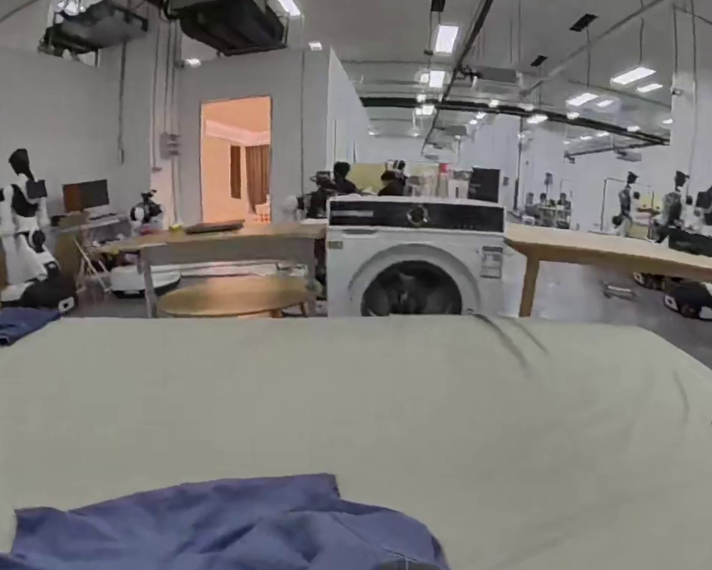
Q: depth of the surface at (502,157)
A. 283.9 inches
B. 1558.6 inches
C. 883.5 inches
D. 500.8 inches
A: A
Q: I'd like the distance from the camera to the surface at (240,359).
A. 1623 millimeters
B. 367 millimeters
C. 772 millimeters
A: C
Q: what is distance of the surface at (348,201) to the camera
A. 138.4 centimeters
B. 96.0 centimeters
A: A
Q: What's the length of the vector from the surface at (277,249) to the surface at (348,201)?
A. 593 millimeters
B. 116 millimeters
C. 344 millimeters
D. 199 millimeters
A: C
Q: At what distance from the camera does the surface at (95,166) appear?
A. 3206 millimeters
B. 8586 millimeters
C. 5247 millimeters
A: C
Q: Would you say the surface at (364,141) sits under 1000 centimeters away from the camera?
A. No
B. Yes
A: B
